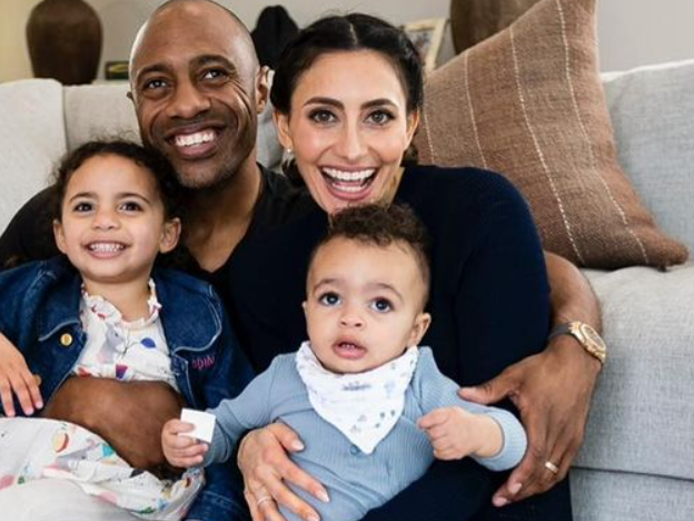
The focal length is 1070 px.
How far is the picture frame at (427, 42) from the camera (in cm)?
337.7
